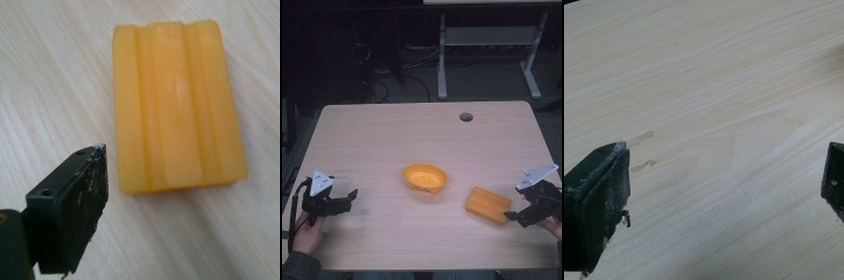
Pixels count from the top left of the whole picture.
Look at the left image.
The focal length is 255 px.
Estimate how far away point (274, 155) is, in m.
0.175
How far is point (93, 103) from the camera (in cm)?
17.9
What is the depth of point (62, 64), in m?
0.186
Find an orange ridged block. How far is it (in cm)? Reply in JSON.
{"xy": [177, 107], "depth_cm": 14.8}
